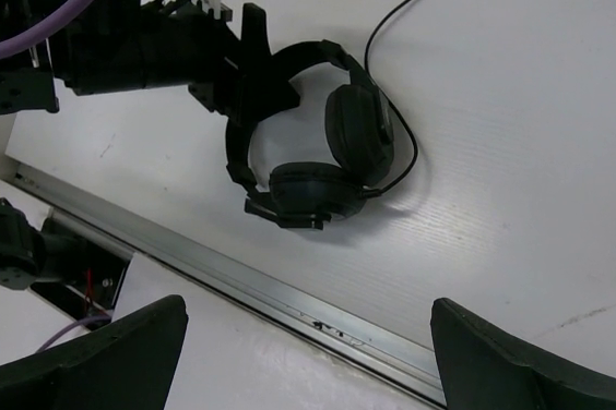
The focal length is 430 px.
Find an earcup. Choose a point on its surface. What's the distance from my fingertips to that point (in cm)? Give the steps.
Where the fingertips would meet: at (306, 305), depth ~ 14.9 cm
Earcup: at (358, 139), depth ~ 33.7 cm
Forward = object depth - fingertip depth = 33.7 - 14.9 = 18.8 cm
Right of the fingertips ~ 3.4 cm
Down from the fingertips ~ -10.6 cm
Straight-line distance = sqrt(forward**2 + right**2 + down**2) = sqrt(18.8**2 + 3.4**2 + (-10.6)**2) = 21.8 cm
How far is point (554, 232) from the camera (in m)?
0.328
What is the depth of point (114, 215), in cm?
57.5
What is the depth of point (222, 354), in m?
0.454
